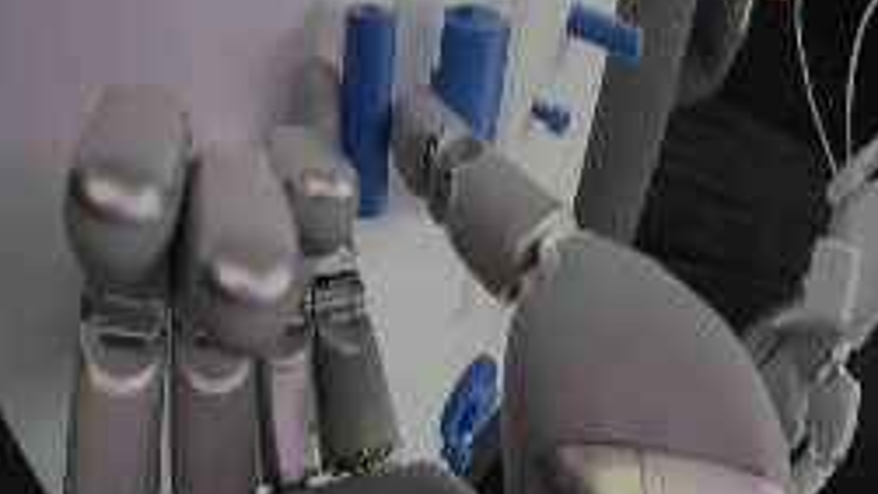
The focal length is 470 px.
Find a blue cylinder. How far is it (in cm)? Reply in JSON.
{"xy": [470, 40], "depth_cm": 15.2}
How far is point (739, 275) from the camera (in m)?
1.40
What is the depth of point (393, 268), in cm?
20.8
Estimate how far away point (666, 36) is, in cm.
49.5
